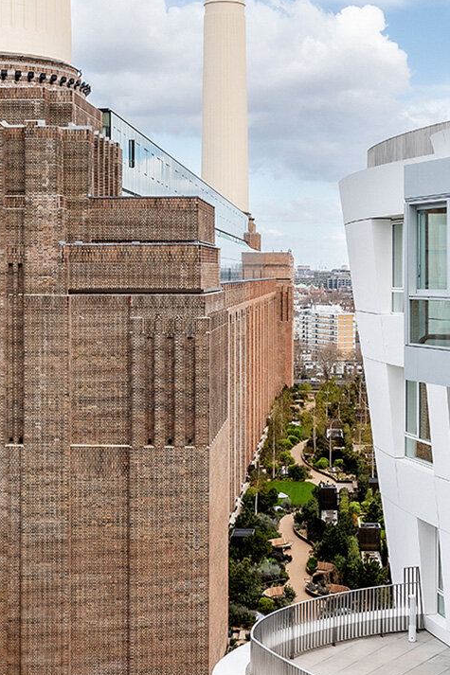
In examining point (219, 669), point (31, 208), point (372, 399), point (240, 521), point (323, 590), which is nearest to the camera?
point (219, 669)

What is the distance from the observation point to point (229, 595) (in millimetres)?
39715

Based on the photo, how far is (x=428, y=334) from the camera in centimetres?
1315

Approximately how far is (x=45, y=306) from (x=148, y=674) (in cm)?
935

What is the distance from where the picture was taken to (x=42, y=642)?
2431 centimetres

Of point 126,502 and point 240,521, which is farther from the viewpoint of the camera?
point 240,521

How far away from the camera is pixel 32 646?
24291mm

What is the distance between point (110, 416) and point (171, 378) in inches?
69.5

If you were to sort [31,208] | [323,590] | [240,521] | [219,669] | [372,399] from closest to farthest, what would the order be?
[219,669], [372,399], [31,208], [323,590], [240,521]

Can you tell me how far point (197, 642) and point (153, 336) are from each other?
756 centimetres

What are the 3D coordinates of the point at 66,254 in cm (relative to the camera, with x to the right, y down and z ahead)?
(-391, -206, 2434)

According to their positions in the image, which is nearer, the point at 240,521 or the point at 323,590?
the point at 323,590

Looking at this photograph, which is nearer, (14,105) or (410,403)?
(410,403)

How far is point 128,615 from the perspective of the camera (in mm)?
24481

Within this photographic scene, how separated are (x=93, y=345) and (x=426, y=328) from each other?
12652 millimetres

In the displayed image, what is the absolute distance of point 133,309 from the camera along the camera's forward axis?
24.2 m

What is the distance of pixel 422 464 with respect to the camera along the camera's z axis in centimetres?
1632

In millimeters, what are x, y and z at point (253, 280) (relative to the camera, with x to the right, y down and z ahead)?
(1965, -3960, 68914)

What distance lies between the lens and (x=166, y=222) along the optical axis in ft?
80.8

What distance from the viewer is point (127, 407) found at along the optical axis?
79.8 ft

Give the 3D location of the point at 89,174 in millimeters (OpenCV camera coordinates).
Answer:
(-3423, -4115, 24849)

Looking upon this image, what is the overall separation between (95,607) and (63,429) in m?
4.46

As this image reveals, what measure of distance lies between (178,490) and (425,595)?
29.8 ft
